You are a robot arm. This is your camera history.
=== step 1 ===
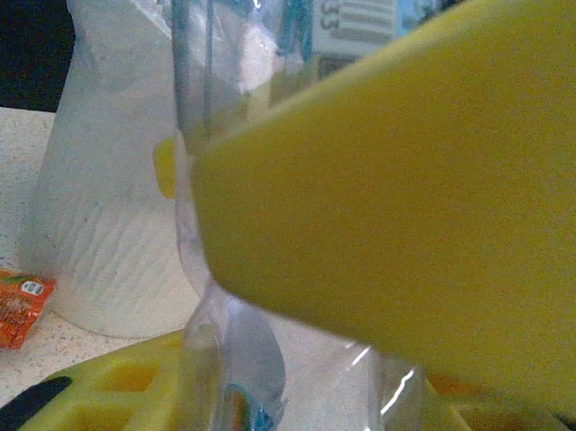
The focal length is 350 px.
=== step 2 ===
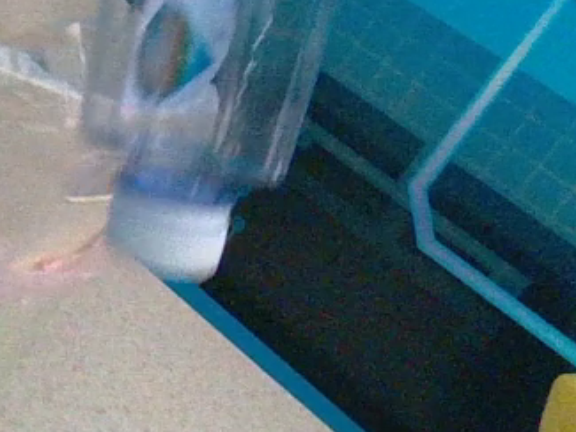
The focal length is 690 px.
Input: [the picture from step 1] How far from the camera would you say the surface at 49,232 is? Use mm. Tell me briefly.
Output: Maybe 308 millimeters.
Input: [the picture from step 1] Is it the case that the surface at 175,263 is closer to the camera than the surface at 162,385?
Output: no
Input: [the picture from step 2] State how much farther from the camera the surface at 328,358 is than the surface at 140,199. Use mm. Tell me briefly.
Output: 641 millimeters.
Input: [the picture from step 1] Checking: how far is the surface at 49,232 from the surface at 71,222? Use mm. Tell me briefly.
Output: 37 millimeters
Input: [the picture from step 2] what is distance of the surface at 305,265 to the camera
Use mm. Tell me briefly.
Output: The camera is 808 millimeters from the surface at 305,265.
